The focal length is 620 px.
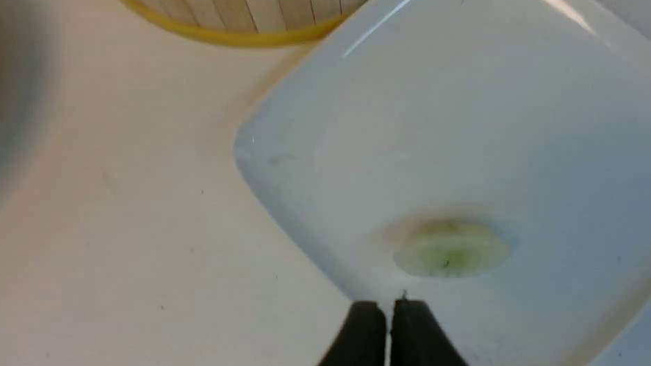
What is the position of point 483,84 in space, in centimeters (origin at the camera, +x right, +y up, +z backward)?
(9.8, 6.1, -38.1)

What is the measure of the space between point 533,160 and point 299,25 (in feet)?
0.53

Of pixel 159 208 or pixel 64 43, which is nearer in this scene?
pixel 159 208

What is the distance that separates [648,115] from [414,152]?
5.65 inches

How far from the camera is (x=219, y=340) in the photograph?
0.34 m

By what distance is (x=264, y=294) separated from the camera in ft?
1.15

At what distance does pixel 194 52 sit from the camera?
15.96 inches

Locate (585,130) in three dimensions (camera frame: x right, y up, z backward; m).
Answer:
(0.156, 0.032, -0.367)

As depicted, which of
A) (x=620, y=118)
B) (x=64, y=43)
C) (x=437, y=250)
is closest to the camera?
(x=437, y=250)

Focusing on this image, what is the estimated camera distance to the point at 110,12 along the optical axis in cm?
41.9

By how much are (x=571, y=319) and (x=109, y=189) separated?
10.76 inches

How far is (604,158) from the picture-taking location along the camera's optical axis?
0.36m

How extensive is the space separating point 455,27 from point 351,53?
0.07 metres

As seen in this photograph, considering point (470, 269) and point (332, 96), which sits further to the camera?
point (332, 96)

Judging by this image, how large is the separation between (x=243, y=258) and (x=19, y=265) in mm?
125

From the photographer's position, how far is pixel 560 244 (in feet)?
1.14

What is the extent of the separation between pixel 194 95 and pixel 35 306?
0.15 m

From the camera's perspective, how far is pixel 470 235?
12.98 inches

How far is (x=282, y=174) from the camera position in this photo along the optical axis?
36.6 centimetres

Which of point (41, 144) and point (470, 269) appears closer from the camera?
point (470, 269)

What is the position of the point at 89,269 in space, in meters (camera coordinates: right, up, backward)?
(-0.132, -0.049, -0.364)

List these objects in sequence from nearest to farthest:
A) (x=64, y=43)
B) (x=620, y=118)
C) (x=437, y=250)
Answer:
1. (x=437, y=250)
2. (x=620, y=118)
3. (x=64, y=43)

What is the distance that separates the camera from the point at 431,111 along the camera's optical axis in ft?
1.24
